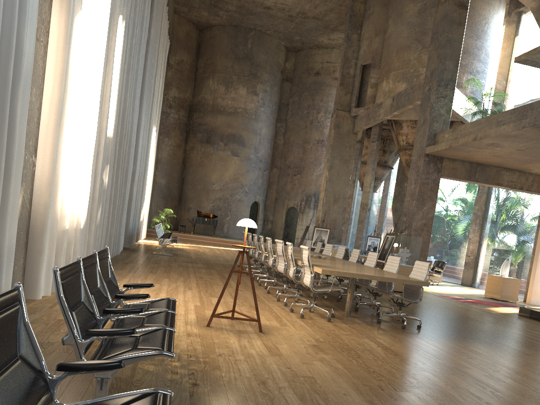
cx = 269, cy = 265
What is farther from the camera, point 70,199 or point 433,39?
point 433,39

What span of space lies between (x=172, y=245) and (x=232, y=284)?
9.85 metres

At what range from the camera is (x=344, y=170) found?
64.7 ft

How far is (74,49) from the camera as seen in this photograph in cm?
520

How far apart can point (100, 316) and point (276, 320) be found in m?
3.20

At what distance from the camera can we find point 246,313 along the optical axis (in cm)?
640

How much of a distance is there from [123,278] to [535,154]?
9971 mm

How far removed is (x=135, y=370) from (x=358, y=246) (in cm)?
1658

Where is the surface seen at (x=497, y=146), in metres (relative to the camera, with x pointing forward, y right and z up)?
(10.92, 5.36, 2.80)

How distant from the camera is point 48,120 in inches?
194

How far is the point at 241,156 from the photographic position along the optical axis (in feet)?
82.9

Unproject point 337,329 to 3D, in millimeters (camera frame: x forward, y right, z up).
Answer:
(6143, 891, -857)

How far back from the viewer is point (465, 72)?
1578 cm

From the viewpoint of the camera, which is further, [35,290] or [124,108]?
[124,108]

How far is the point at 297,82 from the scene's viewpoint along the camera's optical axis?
87.8 feet

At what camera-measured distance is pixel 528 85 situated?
2304 cm

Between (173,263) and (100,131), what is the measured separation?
15.6ft

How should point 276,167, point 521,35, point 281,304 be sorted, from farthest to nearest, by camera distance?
point 521,35 → point 276,167 → point 281,304

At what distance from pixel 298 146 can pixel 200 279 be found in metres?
18.9

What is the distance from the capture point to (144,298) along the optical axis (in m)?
3.77

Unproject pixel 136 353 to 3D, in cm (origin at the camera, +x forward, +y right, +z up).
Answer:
(268, -77, -51)

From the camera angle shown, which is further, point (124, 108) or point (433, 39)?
point (433, 39)

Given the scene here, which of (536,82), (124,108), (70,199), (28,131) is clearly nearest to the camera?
(28,131)
